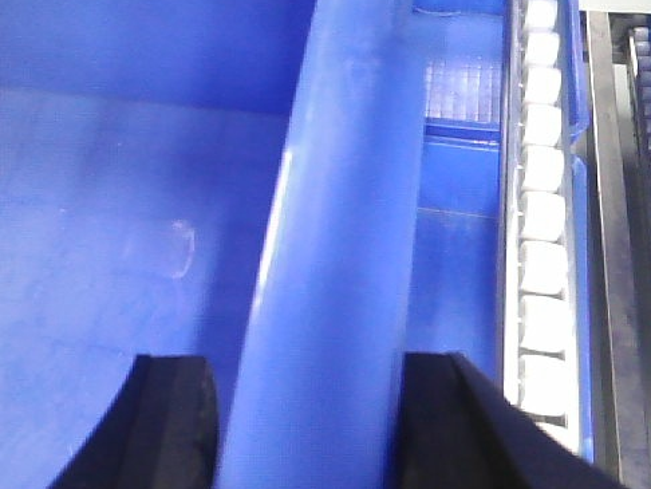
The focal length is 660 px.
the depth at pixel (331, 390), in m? 0.092 m, roughly.
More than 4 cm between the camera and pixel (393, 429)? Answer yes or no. Yes
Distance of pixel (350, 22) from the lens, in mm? Maybe 130 mm.
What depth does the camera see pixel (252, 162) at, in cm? Close to 30.4 cm.
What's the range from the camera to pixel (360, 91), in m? I'd estimate 0.120 m.
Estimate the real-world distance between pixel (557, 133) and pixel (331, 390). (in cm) Roughly 43.1 cm in a straight line.
